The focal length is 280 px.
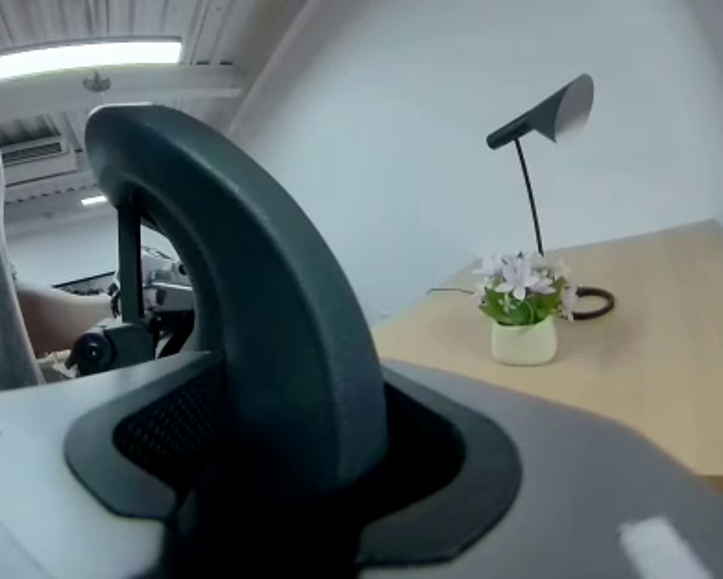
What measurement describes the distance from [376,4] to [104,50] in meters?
1.541

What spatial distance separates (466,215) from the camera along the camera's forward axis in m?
1.321

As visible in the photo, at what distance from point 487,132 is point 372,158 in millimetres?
689

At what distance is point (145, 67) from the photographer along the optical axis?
54.19 inches

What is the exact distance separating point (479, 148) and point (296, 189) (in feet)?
5.024

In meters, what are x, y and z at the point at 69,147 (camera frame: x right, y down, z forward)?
(-3.035, -1.342, 1.653)

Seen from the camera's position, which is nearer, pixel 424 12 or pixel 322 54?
pixel 424 12

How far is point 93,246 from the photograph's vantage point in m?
2.984

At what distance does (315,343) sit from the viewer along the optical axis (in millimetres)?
73

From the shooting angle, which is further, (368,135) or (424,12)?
(368,135)

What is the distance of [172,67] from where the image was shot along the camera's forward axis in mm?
1542

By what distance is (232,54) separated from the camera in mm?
1781

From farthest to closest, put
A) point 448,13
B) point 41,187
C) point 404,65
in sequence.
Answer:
point 41,187 > point 404,65 > point 448,13

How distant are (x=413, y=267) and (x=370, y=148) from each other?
744mm

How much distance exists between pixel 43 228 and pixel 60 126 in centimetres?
199.5

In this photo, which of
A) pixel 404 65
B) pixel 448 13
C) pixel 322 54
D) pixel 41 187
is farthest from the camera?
pixel 41 187

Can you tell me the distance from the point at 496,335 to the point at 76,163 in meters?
4.007

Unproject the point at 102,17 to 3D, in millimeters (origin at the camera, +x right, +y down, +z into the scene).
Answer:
(-1641, -1724, 745)

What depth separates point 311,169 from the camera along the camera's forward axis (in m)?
1.976

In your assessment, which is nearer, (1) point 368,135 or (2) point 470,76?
(2) point 470,76

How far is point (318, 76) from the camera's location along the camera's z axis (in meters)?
1.536

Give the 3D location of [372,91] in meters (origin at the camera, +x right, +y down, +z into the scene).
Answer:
(0.112, -1.103, 1.348)

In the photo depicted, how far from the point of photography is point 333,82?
1484 mm
